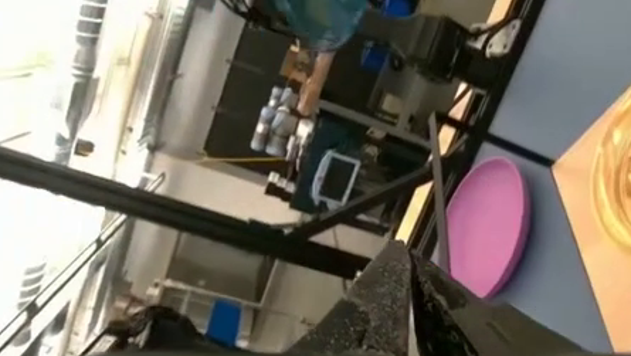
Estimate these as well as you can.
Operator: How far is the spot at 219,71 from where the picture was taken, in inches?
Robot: Looks like 163.4 in.
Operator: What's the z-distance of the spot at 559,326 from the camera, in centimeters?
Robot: 40.6 cm or so.
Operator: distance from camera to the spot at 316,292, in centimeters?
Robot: Approximately 443.6 cm.
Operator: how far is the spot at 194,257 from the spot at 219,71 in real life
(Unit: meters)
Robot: Roughly 1.760 m.
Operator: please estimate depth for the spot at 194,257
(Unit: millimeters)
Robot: The depth is 4495 mm.
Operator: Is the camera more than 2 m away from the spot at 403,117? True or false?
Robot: True
